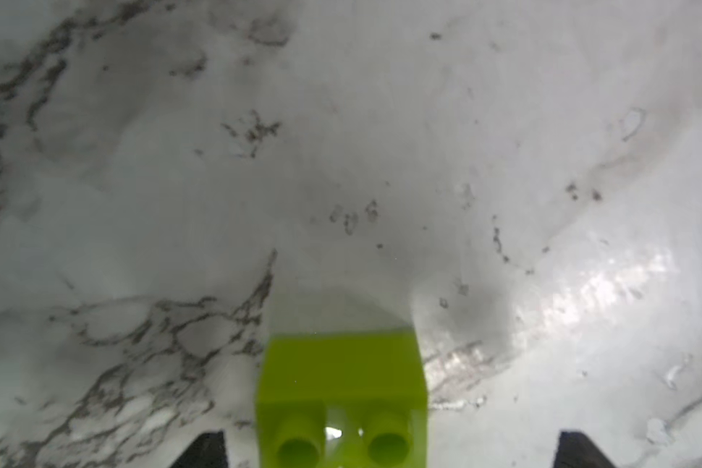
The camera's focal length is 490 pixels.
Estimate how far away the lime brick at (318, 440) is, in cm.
8.5
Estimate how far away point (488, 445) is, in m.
0.111
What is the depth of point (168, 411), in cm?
10.0
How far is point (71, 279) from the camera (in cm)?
9.0
